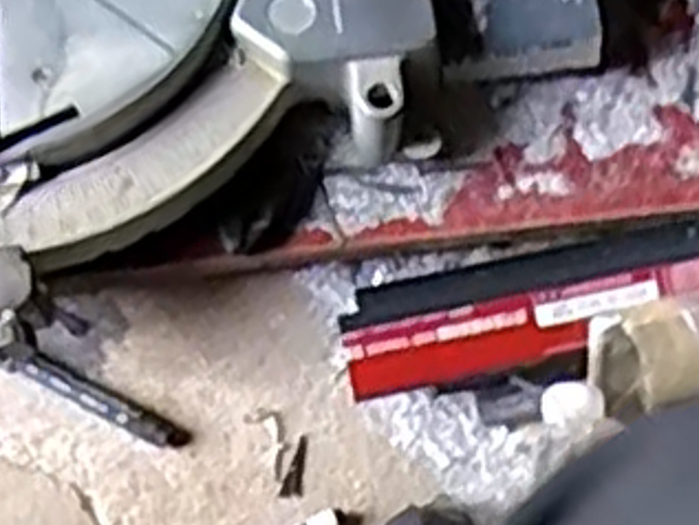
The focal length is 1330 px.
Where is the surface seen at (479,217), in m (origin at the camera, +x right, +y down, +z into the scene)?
(0.074, -0.026, 0.759)

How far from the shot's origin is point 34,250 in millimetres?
692

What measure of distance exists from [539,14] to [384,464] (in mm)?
267

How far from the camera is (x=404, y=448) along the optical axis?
2.492 feet

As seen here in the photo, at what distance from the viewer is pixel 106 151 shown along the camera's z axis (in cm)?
70.8

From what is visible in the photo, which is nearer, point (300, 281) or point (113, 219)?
point (113, 219)

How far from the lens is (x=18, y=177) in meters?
0.691

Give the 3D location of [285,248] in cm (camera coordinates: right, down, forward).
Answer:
(-3.6, -0.8, 74.9)

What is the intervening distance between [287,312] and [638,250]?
0.203 m

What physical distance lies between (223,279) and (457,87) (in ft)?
0.577

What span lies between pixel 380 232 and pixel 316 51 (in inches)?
4.41

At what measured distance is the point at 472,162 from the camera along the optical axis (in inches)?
30.18

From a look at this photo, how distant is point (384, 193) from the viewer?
0.758m

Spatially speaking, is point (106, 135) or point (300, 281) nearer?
point (106, 135)

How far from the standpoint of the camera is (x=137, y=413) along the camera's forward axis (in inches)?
29.29

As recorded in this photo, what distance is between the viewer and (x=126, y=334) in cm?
76.8

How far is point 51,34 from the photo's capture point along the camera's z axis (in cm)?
69.9

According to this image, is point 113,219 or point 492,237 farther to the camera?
point 492,237

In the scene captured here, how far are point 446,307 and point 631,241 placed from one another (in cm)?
11.4

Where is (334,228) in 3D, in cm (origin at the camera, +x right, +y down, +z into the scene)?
(-0.9, -1.9, 75.3)

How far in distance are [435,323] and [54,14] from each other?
0.862 feet
